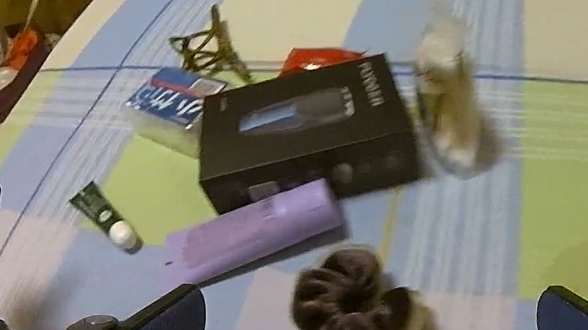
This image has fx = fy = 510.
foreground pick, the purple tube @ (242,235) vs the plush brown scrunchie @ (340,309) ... the plush brown scrunchie
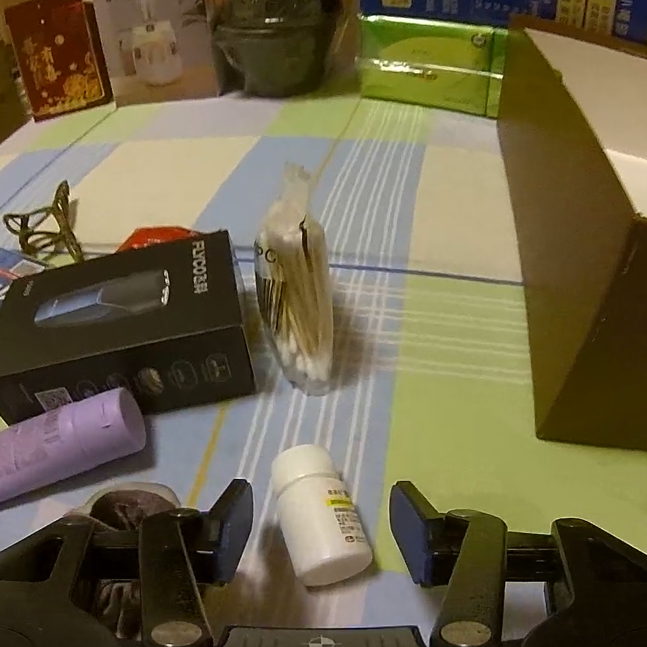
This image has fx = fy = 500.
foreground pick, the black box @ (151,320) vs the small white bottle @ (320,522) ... the small white bottle
